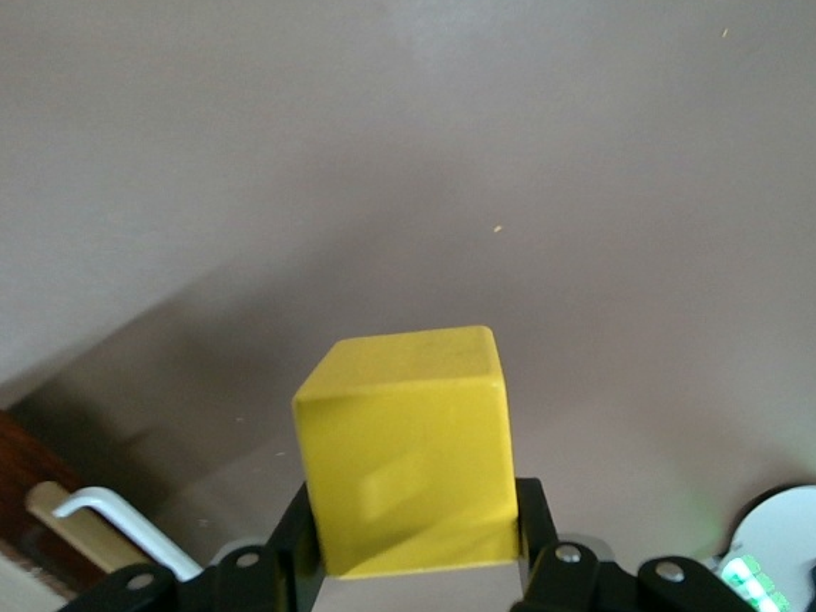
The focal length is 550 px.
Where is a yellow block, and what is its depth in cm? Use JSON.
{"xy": [409, 450], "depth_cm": 12.2}
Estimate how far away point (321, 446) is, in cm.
12.3
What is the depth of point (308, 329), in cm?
51.5
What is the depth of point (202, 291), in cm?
49.2
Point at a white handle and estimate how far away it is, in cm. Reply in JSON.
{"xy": [130, 521], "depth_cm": 40.5}
